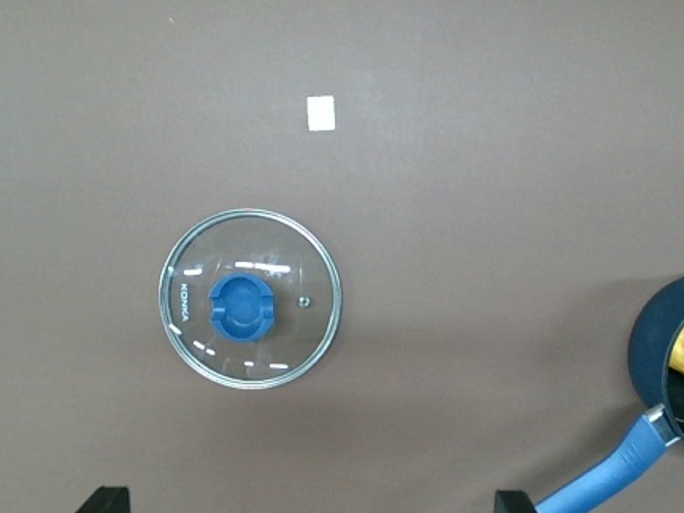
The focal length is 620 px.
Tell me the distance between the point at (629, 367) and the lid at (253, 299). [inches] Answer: 14.3
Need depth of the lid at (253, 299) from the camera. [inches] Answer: 21.0
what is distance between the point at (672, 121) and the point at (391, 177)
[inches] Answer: 10.4
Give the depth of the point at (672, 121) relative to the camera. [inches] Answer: 22.1
